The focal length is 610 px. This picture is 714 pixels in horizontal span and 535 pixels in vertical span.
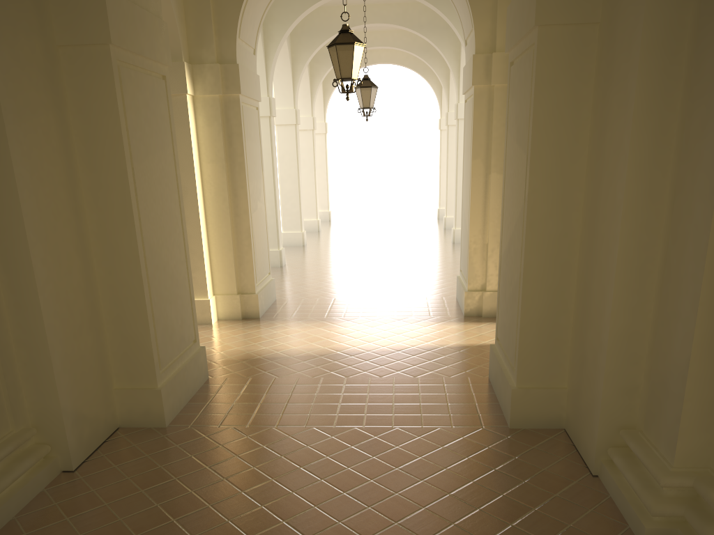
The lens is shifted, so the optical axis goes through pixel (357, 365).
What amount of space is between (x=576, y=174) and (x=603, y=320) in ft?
4.55

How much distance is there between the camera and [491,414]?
6.41 meters

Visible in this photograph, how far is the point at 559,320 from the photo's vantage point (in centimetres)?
574

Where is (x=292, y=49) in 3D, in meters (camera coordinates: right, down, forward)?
(-1.84, -9.00, 17.43)

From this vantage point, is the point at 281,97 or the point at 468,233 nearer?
the point at 468,233

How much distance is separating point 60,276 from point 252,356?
3516mm

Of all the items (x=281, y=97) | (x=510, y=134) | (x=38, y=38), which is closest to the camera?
(x=38, y=38)

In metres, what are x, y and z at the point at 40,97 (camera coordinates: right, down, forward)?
(-2.58, -2.18, 4.98)

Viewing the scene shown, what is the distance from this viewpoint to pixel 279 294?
12.4 metres

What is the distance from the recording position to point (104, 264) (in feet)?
19.2

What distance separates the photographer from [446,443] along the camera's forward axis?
5.80m

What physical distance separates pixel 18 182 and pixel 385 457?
147 inches

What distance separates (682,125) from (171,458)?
4.89 m

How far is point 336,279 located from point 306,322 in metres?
3.76

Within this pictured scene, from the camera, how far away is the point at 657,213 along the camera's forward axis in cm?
443

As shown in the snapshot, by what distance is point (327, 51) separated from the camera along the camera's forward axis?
68.4 ft

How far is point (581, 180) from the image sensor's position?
533cm

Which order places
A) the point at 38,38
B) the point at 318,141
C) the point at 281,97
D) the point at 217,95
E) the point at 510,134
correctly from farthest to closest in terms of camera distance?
the point at 318,141, the point at 281,97, the point at 217,95, the point at 510,134, the point at 38,38

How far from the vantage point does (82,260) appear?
18.5 feet

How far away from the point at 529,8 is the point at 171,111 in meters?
3.79

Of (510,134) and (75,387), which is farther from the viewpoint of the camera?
(510,134)

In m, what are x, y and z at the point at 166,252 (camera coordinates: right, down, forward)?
(-2.02, -1.19, 6.47)

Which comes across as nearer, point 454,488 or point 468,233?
point 454,488
